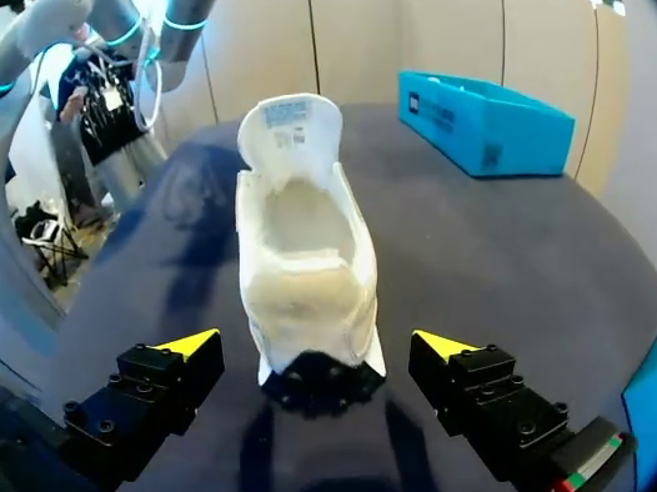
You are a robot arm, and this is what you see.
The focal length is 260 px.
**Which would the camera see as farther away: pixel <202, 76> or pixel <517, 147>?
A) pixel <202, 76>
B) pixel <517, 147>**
A) pixel <202, 76>

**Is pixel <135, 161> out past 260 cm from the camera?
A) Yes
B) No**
B) No

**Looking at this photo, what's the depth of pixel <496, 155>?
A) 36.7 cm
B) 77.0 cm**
A) 36.7 cm

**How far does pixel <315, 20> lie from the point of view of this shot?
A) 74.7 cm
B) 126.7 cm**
B) 126.7 cm

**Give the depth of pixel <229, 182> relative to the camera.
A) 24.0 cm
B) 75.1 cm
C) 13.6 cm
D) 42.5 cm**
D) 42.5 cm

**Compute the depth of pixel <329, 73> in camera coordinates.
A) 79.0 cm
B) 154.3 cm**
B) 154.3 cm

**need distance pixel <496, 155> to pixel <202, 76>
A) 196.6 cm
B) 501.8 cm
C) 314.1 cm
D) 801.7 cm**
A) 196.6 cm

